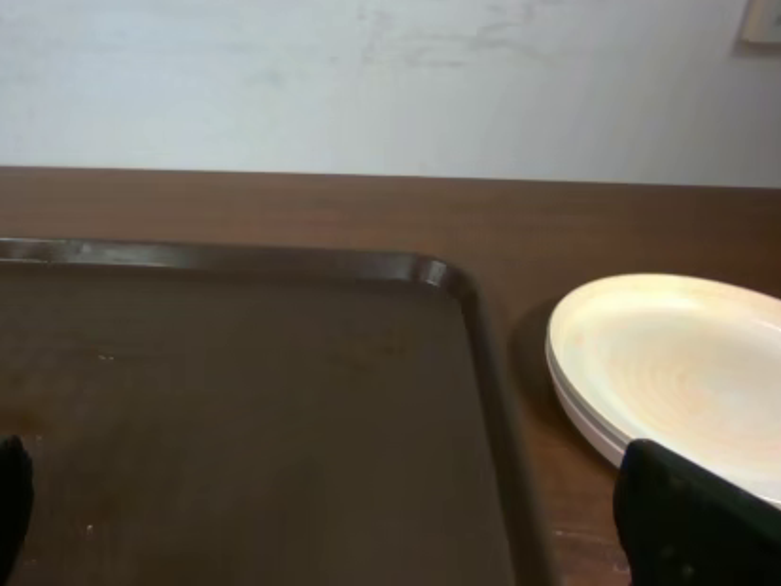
How far does the arm still need to advance before the fingertips are even with the wet brown tray at [252, 394]? (Unit: cm) Tell me briefly.
Approx. 21.0cm.
Compared with the jaws, is the wet brown tray at [252, 394] on the left or the right? Tell me briefly.
Left, no doubt.
